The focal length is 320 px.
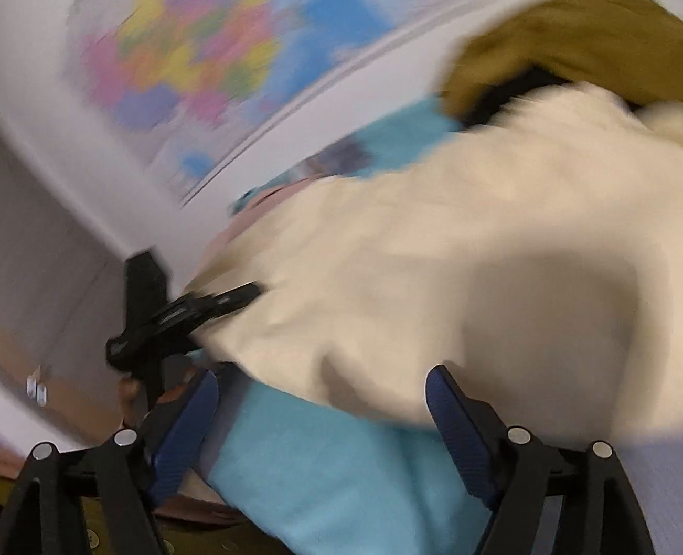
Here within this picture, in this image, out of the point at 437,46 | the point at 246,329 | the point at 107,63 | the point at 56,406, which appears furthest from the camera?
the point at 56,406

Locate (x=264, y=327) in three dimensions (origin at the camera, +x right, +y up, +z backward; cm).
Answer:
(-5.9, -3.8, -24.3)

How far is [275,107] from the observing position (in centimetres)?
55.7

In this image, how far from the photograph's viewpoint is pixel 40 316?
42.05 inches

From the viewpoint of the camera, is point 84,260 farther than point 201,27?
Yes

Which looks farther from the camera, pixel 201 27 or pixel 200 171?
pixel 200 171

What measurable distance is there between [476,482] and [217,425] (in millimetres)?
262

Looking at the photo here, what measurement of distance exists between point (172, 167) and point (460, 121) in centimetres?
77.5

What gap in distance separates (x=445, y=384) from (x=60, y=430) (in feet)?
5.91

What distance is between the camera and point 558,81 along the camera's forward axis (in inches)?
8.82

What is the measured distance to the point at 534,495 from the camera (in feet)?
0.17

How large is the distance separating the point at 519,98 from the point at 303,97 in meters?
0.39

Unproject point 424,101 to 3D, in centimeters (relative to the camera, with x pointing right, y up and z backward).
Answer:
(13.0, 27.0, -43.6)

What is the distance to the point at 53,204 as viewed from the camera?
1.17 meters

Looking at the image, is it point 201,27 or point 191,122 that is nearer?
point 201,27

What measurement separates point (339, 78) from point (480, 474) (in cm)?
55.3

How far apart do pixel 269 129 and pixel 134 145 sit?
1.655 feet

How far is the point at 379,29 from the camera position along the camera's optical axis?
0.38m

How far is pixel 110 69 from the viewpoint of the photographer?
54.8 centimetres

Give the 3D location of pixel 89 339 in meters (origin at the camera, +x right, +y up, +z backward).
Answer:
(-1.258, -0.297, -1.252)

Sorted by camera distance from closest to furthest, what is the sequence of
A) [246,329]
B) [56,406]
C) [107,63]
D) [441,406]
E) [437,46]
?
[441,406] < [246,329] < [437,46] < [107,63] < [56,406]

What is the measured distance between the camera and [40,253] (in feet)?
3.64

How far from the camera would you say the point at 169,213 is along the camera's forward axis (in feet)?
3.25
